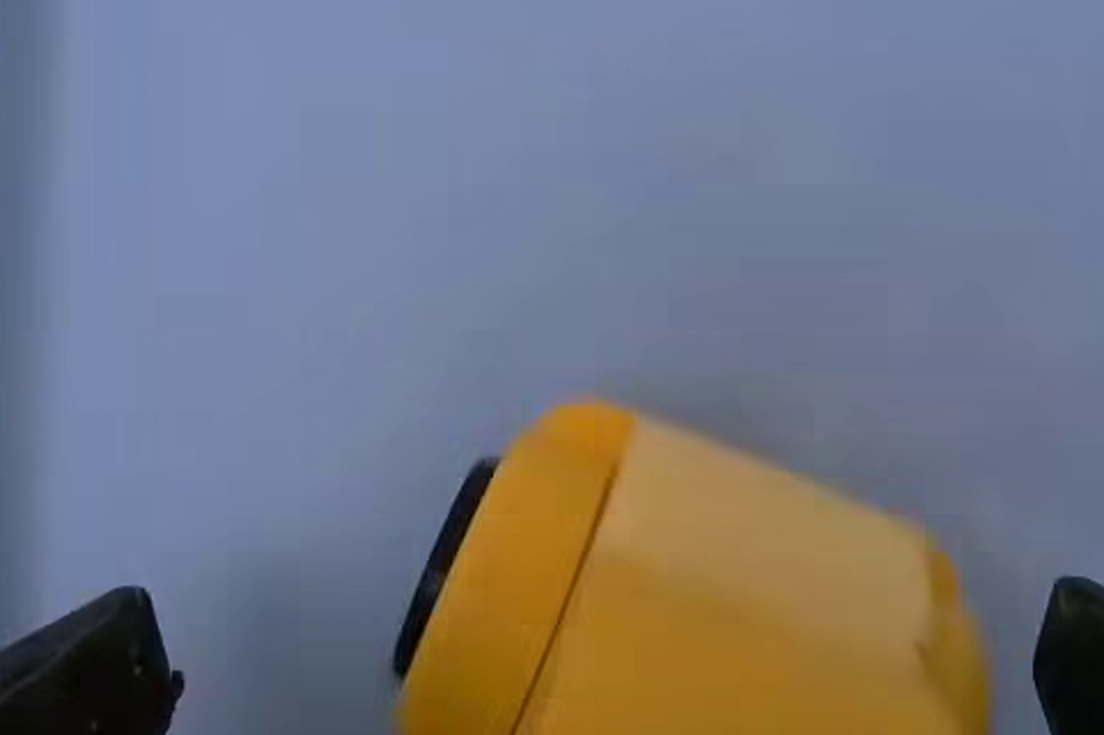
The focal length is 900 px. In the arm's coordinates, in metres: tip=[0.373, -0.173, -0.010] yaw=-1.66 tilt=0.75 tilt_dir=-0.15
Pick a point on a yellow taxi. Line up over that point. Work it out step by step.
Yellow taxi: at (735, 664)
Going straight down, the gripper lands at: (603, 634)
Error right in the image ~ 0.011 m
Error up in the image ~ -0.001 m
Image right, in the arm's axes = (cos(yaw), sin(yaw)) = (cos(-1.66), sin(-1.66)) = (-0.089, -0.996)
Image up, in the arm's axes = (-sin(yaw), cos(yaw)) = (0.996, -0.089)
Move = error right * image right + error up * image up = 0.011 * (-0.089, -0.996) + (-0.001) * (0.996, -0.089) = (-0.002, -0.011) m
Goal = tip + move = (0.373, -0.173) + (-0.002, -0.011) = (0.371, -0.184) m
Distance to move = sqrt((-0.002)**2 + (-0.011)**2) = 0.011 m
Lined up before the move (within 0.02 m)? 0.011 < 0.02, so yes
